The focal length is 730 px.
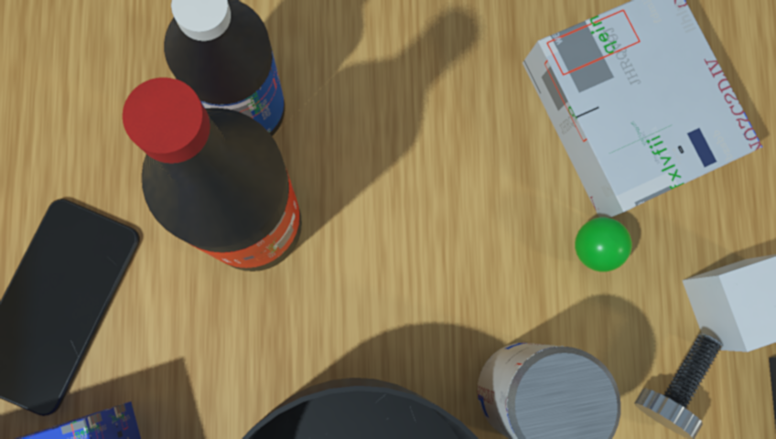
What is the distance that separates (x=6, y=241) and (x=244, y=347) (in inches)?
7.88

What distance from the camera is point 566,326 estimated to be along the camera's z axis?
1.905ft

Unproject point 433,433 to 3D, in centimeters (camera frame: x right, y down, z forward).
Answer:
(3.5, 16.3, 55.8)

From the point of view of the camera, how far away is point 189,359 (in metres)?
0.56

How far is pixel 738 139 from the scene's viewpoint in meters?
0.56

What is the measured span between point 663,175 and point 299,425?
334 millimetres

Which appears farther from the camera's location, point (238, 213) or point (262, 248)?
point (262, 248)

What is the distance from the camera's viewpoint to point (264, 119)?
0.54 m

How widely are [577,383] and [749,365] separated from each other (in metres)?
0.21

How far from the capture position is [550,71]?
22.20 inches

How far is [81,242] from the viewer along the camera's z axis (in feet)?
1.83

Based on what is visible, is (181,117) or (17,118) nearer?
(181,117)

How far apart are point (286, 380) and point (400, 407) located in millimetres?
89

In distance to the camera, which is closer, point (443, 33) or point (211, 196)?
point (211, 196)

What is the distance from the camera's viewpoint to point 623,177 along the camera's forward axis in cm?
54.9

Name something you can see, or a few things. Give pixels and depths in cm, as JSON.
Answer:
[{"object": "cube", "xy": [737, 303], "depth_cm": 53.3}, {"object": "phone", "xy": [59, 302], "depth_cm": 54.9}]

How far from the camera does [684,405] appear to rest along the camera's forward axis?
1.795ft

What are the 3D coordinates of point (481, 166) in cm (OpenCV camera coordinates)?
(7.6, -4.3, 59.5)
